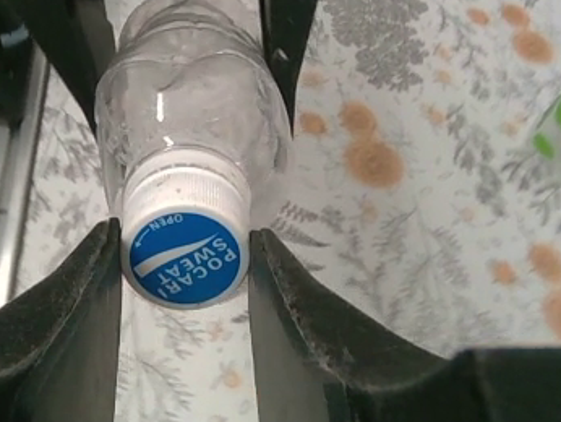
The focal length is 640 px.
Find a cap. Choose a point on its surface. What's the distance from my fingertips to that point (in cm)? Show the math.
Where the fingertips would meet: at (188, 240), depth ≈ 14.9 cm
Cap: at (187, 197), depth ≈ 13.7 cm
Forward = object depth - fingertip depth = 13.7 - 14.9 = -1.2 cm
Right of the fingertips ≈ 0.0 cm
Down from the fingertips ≈ -1.1 cm
Distance = √(forward² + right² + down²) = √((-1.2)² + 0.0² + (-1.1)²) = 1.6 cm
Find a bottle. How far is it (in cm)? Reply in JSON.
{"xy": [190, 112], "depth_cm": 17.0}
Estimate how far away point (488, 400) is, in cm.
3.3
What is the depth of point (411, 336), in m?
0.42
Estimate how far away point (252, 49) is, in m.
0.20
